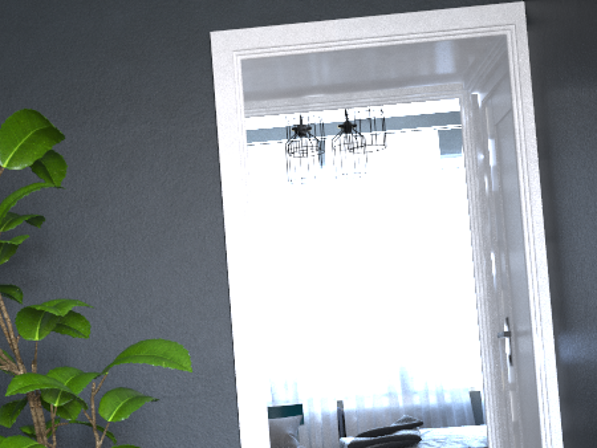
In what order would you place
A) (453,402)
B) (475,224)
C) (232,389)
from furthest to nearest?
(453,402), (475,224), (232,389)

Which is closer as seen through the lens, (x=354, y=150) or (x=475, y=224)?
(x=475, y=224)

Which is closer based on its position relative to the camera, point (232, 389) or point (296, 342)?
point (232, 389)

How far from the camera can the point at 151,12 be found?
14.7ft

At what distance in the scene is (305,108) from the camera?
17.7ft

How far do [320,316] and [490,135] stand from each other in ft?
12.4

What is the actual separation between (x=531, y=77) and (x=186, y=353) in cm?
199

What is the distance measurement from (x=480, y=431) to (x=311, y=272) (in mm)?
2580

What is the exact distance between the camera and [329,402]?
8.79 meters

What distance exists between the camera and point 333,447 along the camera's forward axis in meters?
8.75

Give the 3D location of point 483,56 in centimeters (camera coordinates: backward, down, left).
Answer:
(-496, -67, -73)

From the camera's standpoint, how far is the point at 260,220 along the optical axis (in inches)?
352

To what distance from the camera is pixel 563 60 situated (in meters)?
4.03

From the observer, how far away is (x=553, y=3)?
13.4 ft

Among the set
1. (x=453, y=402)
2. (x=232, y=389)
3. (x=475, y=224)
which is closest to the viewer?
(x=232, y=389)

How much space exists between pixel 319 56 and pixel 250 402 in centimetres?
141

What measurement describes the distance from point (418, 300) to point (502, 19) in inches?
181

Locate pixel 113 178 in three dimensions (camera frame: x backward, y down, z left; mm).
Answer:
(-4381, -173, 689)

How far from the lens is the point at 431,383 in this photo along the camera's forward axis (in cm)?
883

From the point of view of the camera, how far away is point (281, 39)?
14.6 ft

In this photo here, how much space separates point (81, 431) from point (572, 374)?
5.71ft

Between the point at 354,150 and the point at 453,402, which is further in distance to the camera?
the point at 453,402

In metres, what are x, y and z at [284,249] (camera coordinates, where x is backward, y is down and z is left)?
(-8.91, 0.20, 0.11)
